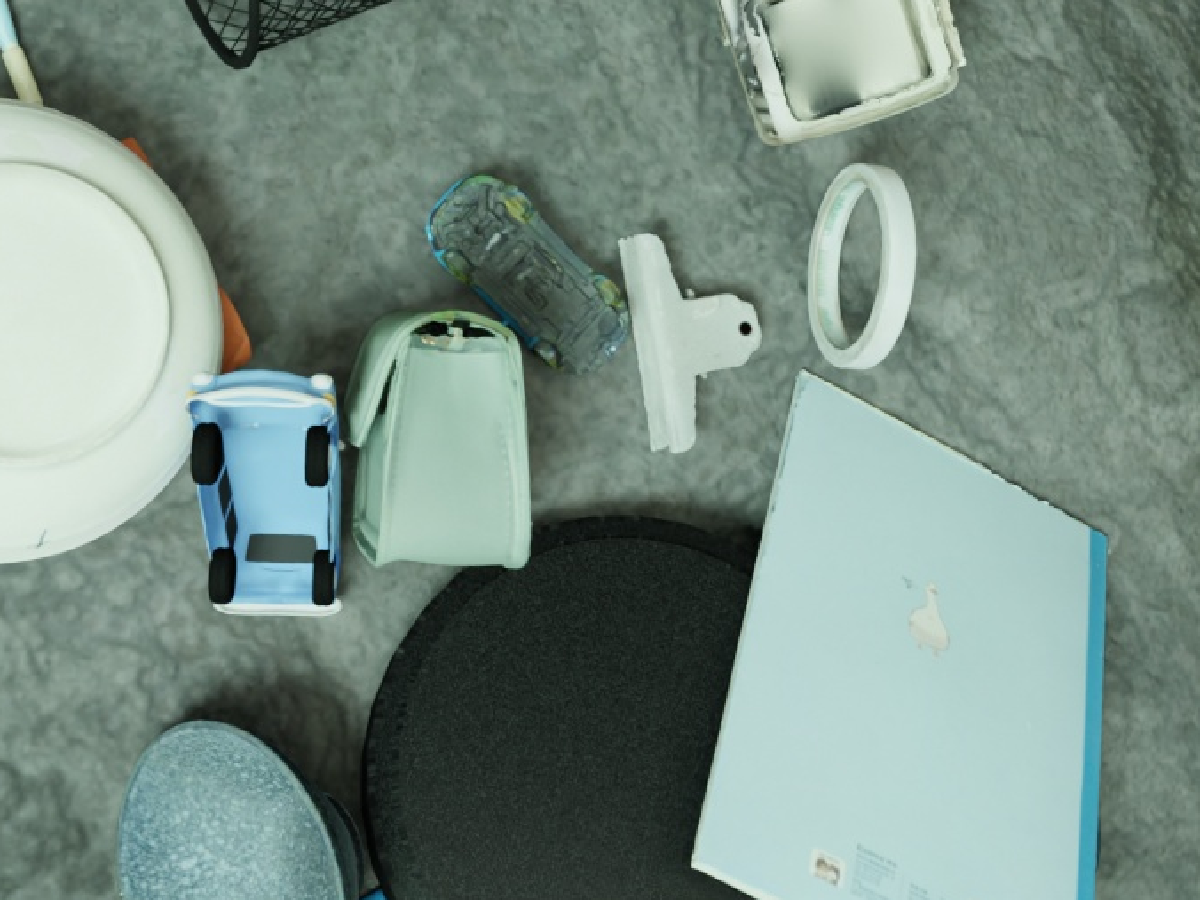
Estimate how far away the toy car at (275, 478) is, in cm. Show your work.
Edges: (264, 370), (264, 615)
True size ≈ 10.0 cm
Apparent size = 615 - 370 = 245 px
Focal length ≈ 1630 px
Depth = focal length * true size / apparent size = 1630 * 10.0 / 245 = 66.5 cm
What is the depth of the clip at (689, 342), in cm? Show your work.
Edges: (646, 233), (681, 453)
True size ≈ 10.2 cm
Apparent size = sqrt((681 - 646)^2 + (453 - 233)^2) = 223 px
Depth = focal length * true size / apparent size = 1630 * 10.2 / 223 = 74.6 cm
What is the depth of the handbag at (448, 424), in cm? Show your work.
Edges: (438, 310), (438, 566)
True size ≈ 10.7 cm
Apparent size = 566 - 310 = 256 px
Depth = focal length * true size / apparent size = 1630 * 10.7 / 256 = 68.1 cm
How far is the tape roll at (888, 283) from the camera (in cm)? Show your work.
Edges: (869, 163), (855, 370)
True size ≈ 9.4 cm
Apparent size = sqrt((869 - 855)^2 + (370 - 163)^2) = 207 px
Depth = focal length * true size / apparent size = 1630 * 9.4 / 207 = 74.0 cm
